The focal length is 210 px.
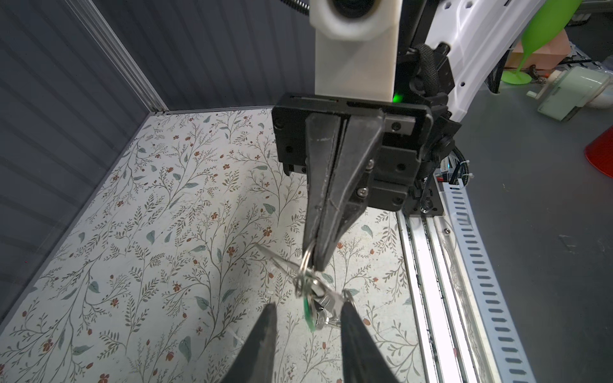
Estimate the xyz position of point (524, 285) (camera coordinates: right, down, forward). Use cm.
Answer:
(33.0, 13.4, 32.6)

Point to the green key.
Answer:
(308,313)

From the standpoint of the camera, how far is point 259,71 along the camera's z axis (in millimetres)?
634

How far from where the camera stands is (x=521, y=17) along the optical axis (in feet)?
0.815

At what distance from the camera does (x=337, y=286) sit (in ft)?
1.171

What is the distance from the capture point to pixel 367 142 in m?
0.119

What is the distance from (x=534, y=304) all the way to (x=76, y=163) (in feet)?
3.110

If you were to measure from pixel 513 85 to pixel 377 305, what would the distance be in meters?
0.645

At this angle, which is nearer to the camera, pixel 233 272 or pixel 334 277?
pixel 334 277

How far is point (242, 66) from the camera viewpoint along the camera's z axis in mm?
626

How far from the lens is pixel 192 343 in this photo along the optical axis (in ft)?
1.104

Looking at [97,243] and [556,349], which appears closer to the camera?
[556,349]

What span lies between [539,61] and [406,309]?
0.721 meters

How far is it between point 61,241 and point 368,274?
2.176 ft

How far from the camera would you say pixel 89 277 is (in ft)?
1.362

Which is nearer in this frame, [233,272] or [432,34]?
[432,34]

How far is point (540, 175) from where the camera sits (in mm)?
418

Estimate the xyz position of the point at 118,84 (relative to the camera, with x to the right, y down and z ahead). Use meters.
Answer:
(-0.550, -0.292, 0.629)
